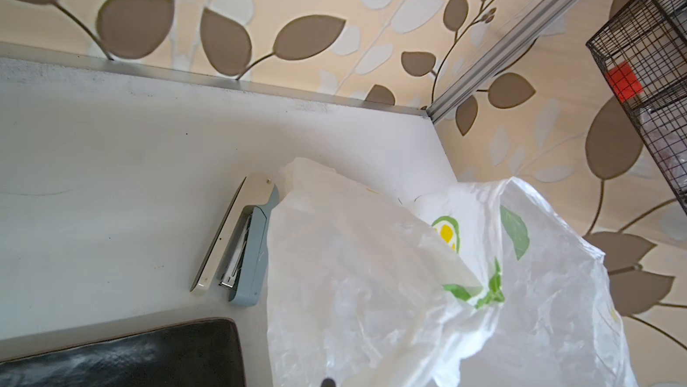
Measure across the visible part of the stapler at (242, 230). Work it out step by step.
Actual size ≈ 13.3 cm
Opposite edges: (226, 287), (260, 173)
Apparent size = √((260 - 226)² + (287 - 173)²) = 119 px
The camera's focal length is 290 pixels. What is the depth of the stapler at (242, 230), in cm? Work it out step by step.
Distance from the camera = focal length · actual size / apparent size = 290 · 13.3 / 119 = 32.4 cm
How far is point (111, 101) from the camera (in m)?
0.338
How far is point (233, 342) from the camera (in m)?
0.302
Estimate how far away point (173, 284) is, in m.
0.307
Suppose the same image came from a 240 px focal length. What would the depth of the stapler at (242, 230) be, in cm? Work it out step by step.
Distance from the camera = focal length · actual size / apparent size = 240 · 13.3 / 119 = 26.8 cm
